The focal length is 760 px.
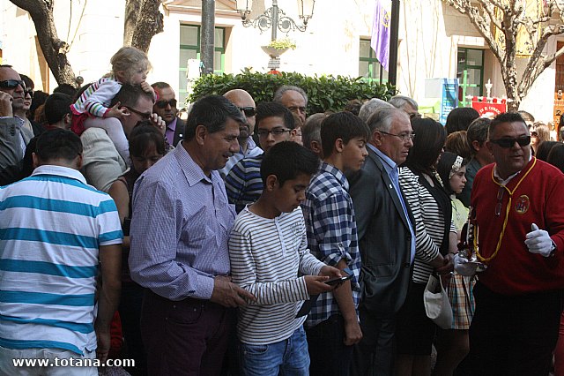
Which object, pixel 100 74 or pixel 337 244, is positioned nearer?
pixel 337 244

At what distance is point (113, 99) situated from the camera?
5.62 meters

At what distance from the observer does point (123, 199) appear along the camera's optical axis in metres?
4.70

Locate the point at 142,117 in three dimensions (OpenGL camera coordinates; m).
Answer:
(-1.04, 0.52, -5.64)

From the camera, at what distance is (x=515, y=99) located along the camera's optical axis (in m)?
22.6

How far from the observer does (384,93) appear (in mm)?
9008

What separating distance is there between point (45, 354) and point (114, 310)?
1.53 ft

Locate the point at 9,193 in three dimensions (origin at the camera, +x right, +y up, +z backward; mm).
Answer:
(-1379, -29, -3816)

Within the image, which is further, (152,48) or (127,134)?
(152,48)

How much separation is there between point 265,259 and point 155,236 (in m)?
0.67

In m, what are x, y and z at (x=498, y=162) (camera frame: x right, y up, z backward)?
(1.47, 0.17, -5.12)

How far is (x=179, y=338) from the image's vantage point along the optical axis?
12.4 feet

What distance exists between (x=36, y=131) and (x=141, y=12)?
5138mm

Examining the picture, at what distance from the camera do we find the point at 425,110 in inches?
615

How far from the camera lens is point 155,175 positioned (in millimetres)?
3736

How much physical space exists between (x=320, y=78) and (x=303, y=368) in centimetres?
512

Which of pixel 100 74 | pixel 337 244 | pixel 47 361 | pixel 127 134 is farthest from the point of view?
pixel 100 74

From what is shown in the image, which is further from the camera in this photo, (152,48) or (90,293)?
(152,48)

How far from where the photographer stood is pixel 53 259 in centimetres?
373

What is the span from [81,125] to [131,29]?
19.8ft

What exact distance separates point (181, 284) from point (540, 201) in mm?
2498

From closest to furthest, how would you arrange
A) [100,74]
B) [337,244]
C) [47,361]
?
[47,361]
[337,244]
[100,74]

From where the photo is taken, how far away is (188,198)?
3.76 m
